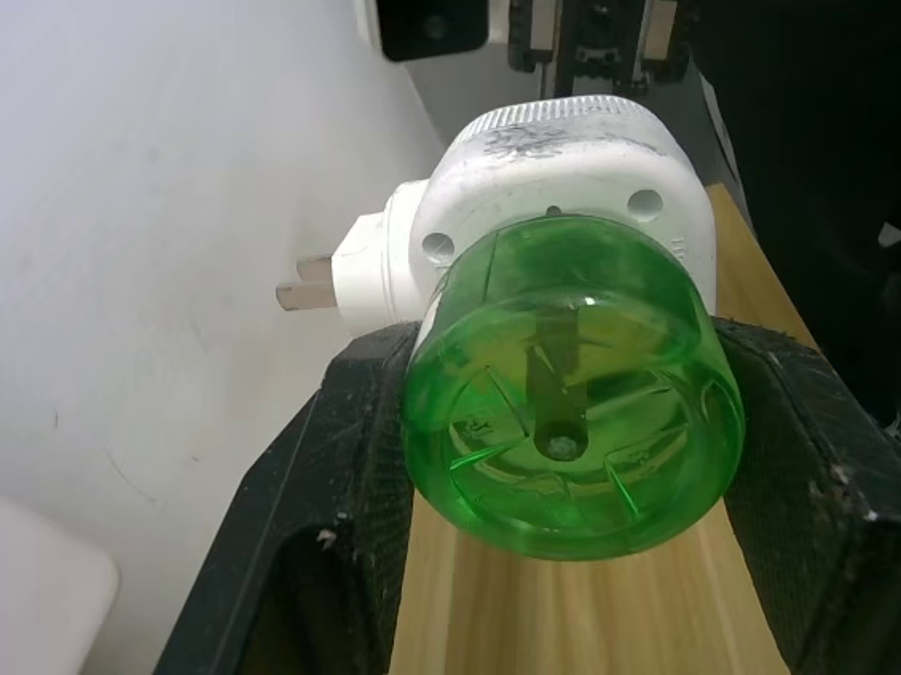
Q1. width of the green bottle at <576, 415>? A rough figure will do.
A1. 39 millimeters.

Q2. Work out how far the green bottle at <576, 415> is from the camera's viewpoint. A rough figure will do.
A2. 77 millimeters.

